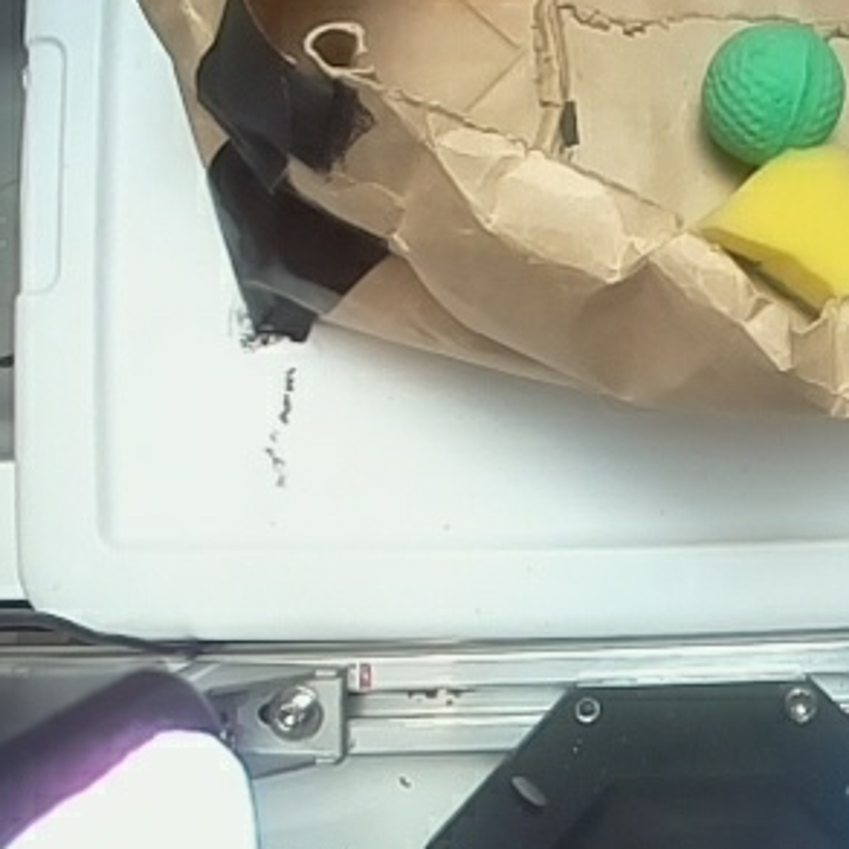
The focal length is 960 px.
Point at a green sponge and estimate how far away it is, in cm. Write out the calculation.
Position in the image: (775, 88)
Opposite edges: (701, 115), (840, 64)
Size in the image = √((840 − 701)² + (115 − 64)²) = 148 px
Real size ≈ 4.1 cm
Depth = focal length × real size / size in the image = 960 × 4.1 / 148 = 26.6 cm
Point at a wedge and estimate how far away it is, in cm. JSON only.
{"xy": [818, 230], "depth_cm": 26.2}
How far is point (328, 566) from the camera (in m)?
0.276
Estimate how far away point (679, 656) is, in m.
0.275
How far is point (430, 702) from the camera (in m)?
0.279
